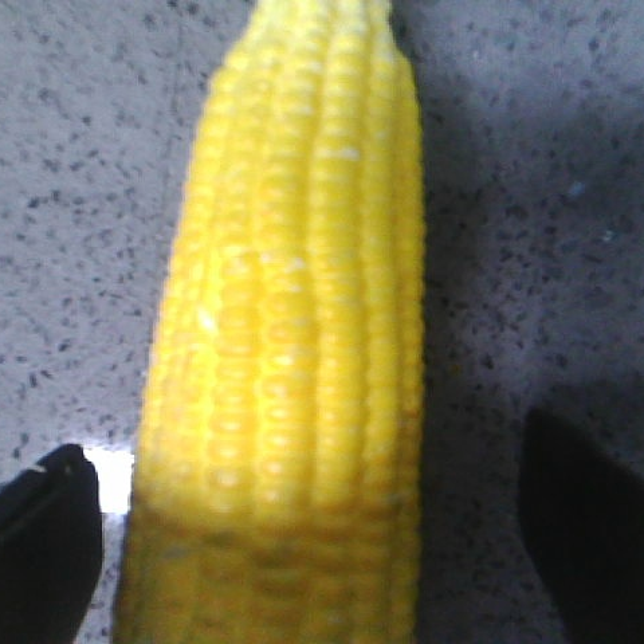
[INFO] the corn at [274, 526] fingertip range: 2.3 cm.
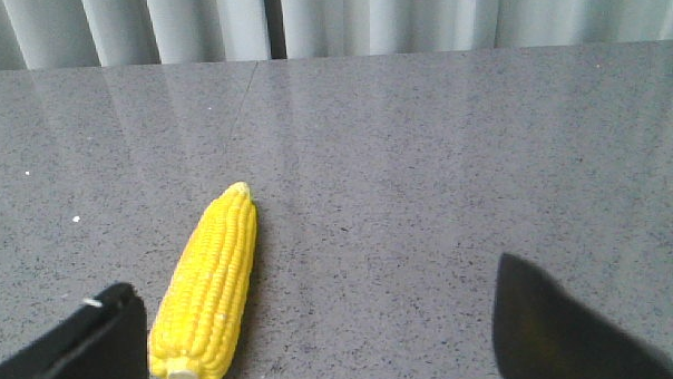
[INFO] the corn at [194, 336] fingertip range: 21.2 cm.
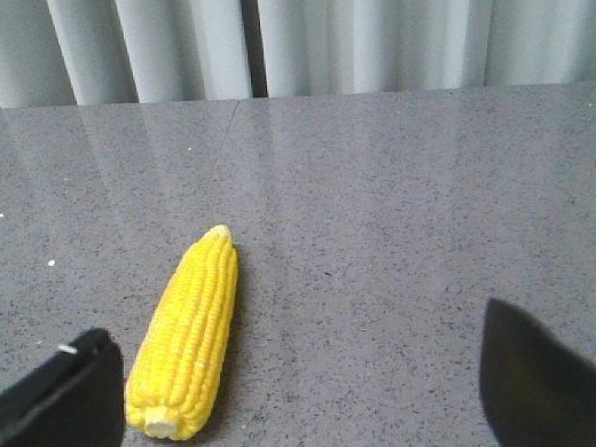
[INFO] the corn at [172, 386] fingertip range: 20.9 cm.
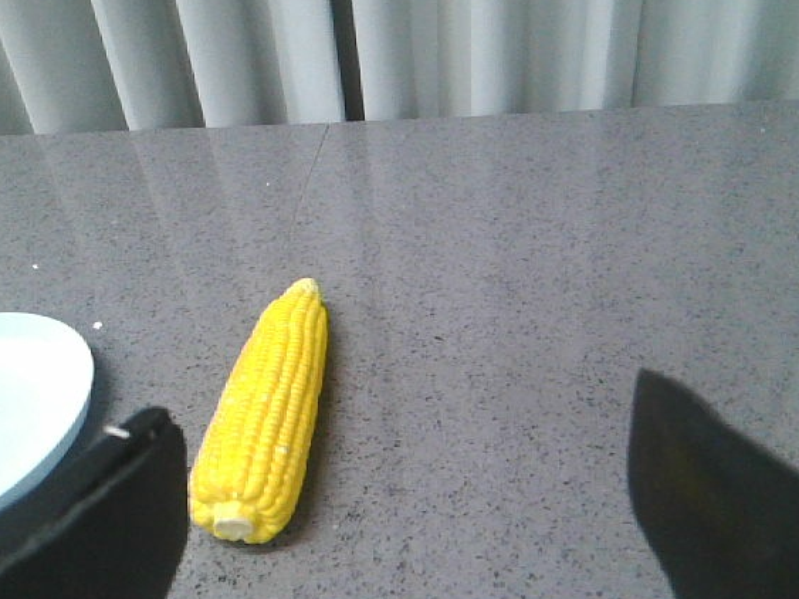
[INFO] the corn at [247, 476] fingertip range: 21.3 cm.
